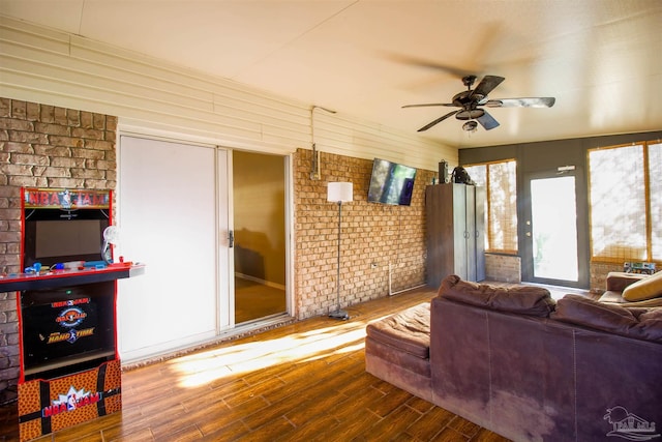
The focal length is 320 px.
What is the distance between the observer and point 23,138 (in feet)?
8.02

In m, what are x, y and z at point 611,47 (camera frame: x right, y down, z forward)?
(2.51, -1.56, 2.82)

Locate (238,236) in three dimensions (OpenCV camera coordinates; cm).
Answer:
(-206, 35, 702)

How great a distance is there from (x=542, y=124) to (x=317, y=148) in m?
3.79

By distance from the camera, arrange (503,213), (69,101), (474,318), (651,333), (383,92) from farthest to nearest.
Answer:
(503,213) → (383,92) → (69,101) → (474,318) → (651,333)

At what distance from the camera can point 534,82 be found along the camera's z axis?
3604 millimetres

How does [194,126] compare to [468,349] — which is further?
[194,126]

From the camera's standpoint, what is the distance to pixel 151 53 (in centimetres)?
299

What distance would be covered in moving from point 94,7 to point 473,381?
148 inches

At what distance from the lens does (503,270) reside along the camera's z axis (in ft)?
21.6

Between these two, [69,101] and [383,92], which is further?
[383,92]

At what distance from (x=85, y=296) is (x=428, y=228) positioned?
5640 millimetres

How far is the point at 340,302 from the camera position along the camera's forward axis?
4.79 metres

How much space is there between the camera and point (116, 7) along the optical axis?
2.32m

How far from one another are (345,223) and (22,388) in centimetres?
375

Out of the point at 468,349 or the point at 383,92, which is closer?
the point at 468,349

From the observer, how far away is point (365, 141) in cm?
523

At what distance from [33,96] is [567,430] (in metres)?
4.30

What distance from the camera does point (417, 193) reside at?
20.8 ft

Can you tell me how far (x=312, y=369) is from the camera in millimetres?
2928

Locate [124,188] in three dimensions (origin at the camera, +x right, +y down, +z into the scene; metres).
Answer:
(-1.97, -0.31, 3.01)

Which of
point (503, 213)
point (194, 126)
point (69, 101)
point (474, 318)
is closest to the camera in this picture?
point (474, 318)

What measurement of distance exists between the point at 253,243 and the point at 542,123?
5.66 metres
